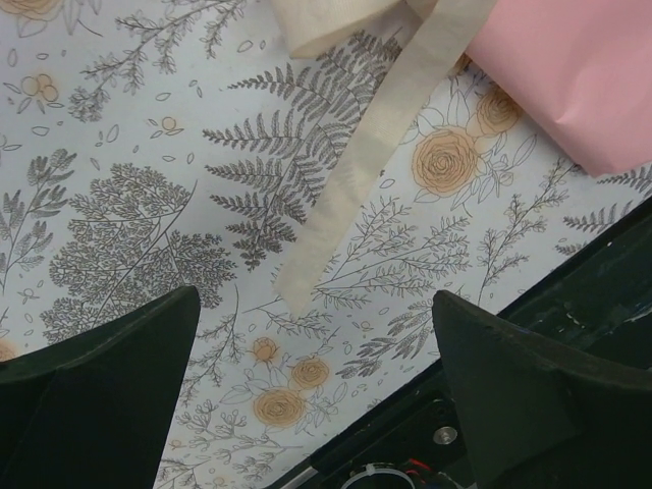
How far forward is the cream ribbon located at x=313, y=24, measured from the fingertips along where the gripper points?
2.7 inches
